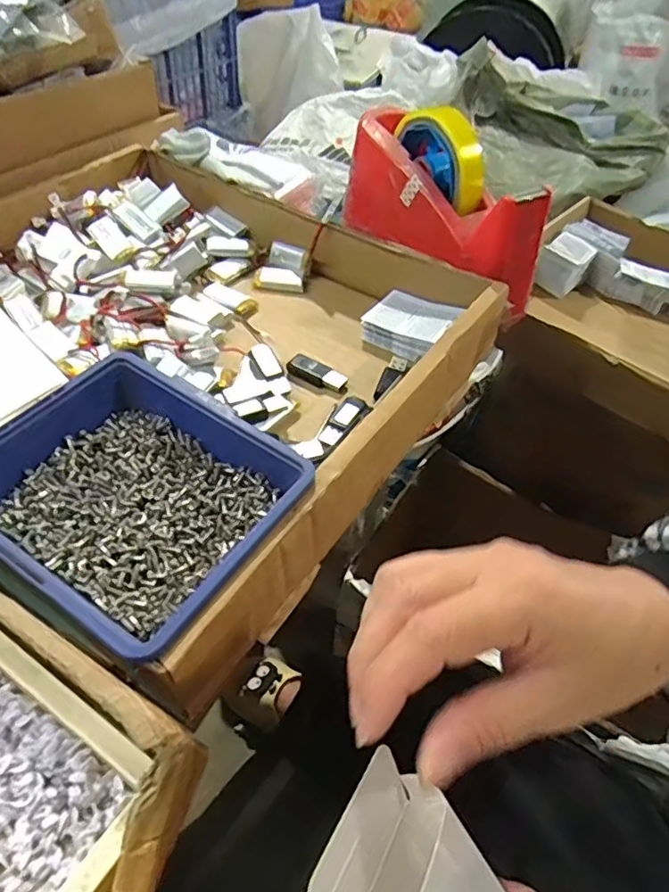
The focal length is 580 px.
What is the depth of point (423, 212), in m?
0.431
